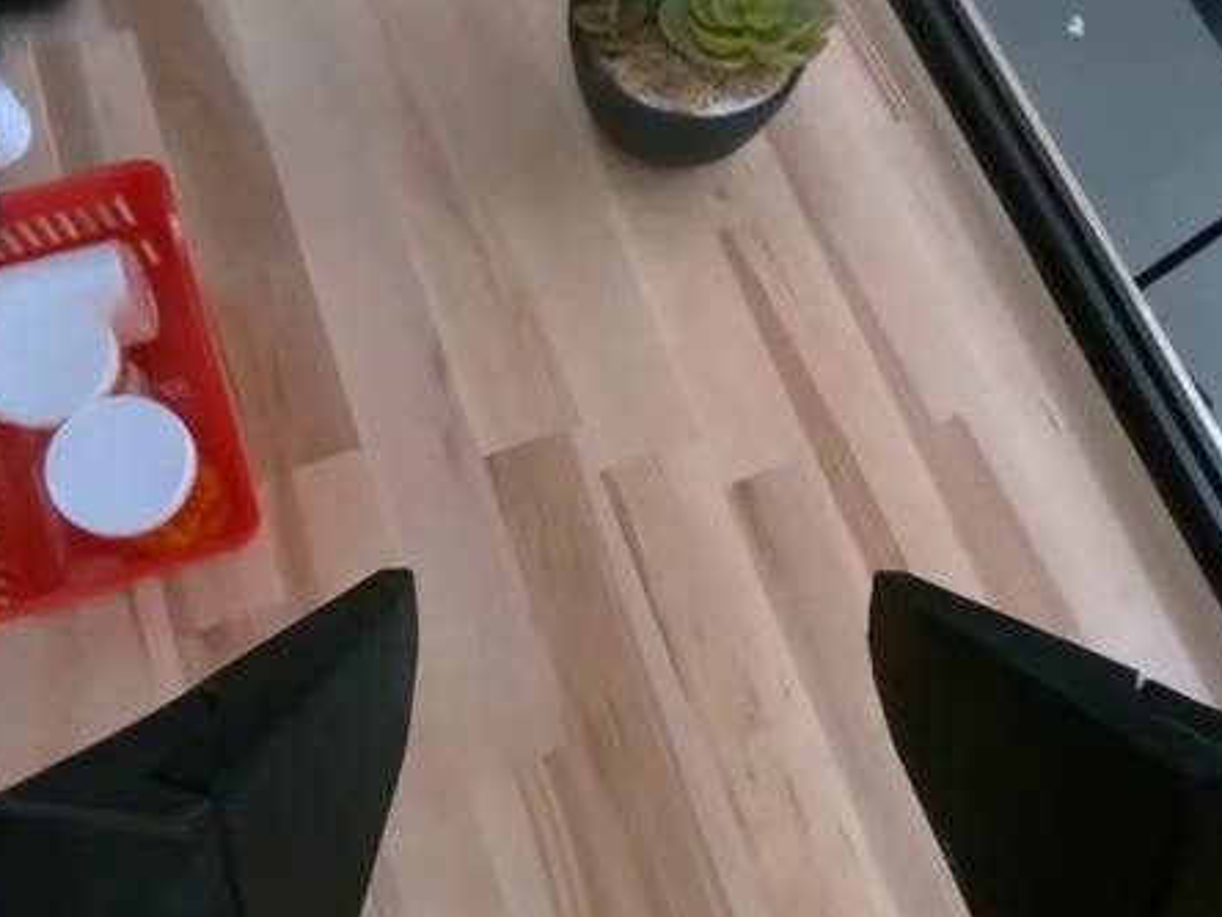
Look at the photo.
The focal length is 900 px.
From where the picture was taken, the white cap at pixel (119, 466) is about 28.3 centimeters away.
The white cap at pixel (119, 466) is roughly 4.6 centimeters across.
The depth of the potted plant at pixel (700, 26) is 34.9 centimeters.
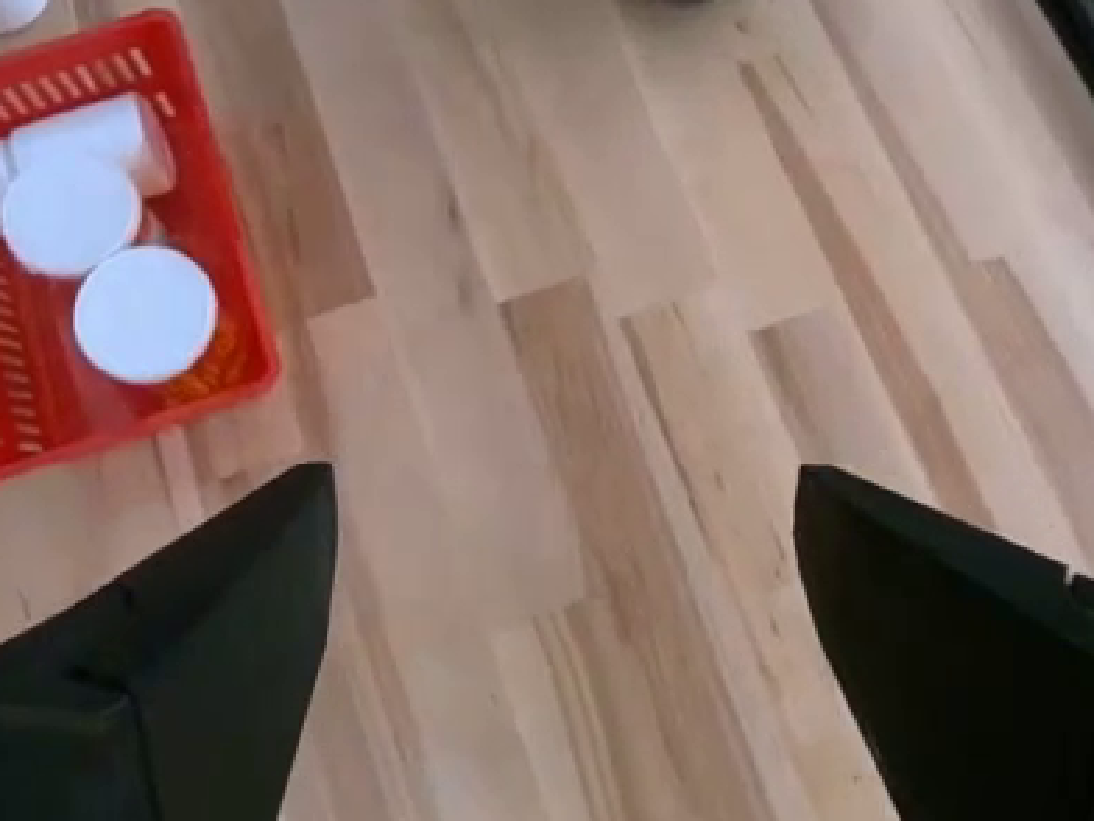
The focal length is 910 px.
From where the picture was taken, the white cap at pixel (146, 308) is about 29.2 centimeters away.
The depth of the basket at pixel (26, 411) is 34.1 centimeters.
